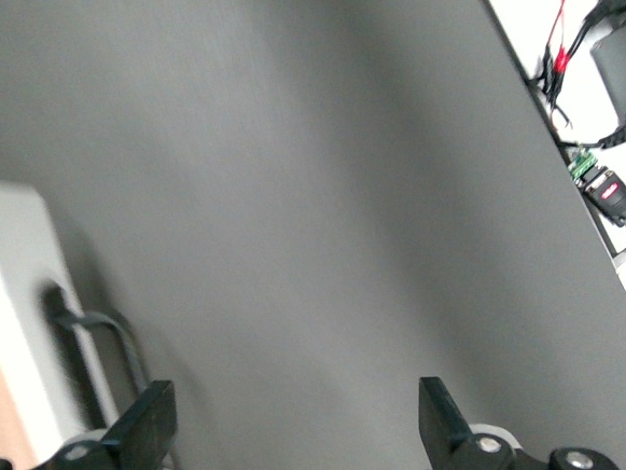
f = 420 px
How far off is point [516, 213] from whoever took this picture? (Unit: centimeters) Seen from the camera, point [516, 213] lies at a depth of 41.3 cm.
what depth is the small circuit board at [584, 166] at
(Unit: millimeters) Seen from the camera, the small circuit board at [584, 166] lies at a depth of 448 mm.
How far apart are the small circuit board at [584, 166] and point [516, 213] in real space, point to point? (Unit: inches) Measured point to point, the small circuit board at [584, 166] and point [516, 213] are 4.4 in apart.
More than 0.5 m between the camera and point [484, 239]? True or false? false
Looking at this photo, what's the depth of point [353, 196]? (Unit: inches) From the lens, point [353, 196] is about 15.3 in away.
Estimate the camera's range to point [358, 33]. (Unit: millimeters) The range from the camera to point [358, 33] is 380 mm.
